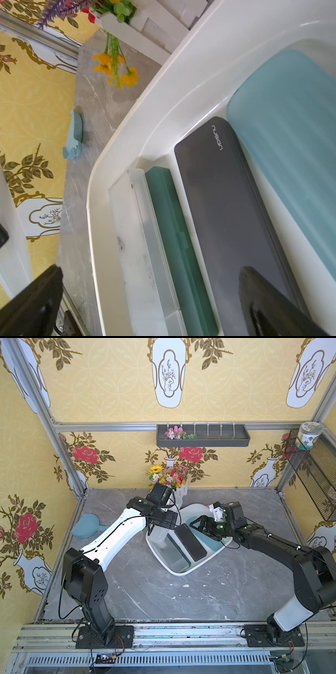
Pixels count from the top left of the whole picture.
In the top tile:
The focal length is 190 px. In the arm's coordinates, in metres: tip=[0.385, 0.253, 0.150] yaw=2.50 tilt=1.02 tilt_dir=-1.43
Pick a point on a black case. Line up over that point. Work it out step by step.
Black case: pixel (230, 209)
Spot straight below the gripper: (245, 247)
Error right in the image ≈ -0.010 m
Error up in the image ≈ 0.030 m
Image right, in the arm's axes = (cos(yaw), sin(yaw)) = (cos(2.50), sin(2.50)) = (-0.801, 0.598)
Image up, in the arm's axes = (-sin(yaw), cos(yaw)) = (-0.598, -0.801)
Move = error right × image right + error up × image up = -0.010 × (-0.801, 0.598) + 0.030 × (-0.598, -0.801) = (-0.010, -0.030) m
Target = tip + move = (0.385, 0.253) + (-0.010, -0.030) = (0.375, 0.223) m
Distance to move = √((-0.010)² + (-0.030)²) = 0.032 m
Already lined up (within 0.02 m)? 0.032 ≥ 0.02, so no
